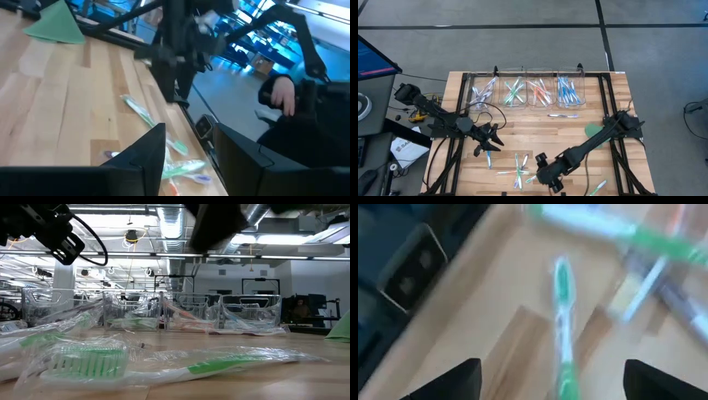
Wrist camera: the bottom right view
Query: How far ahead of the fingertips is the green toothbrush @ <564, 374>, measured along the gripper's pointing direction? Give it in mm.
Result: 64 mm.
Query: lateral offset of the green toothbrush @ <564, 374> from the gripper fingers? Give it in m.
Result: Right: 0.013 m.
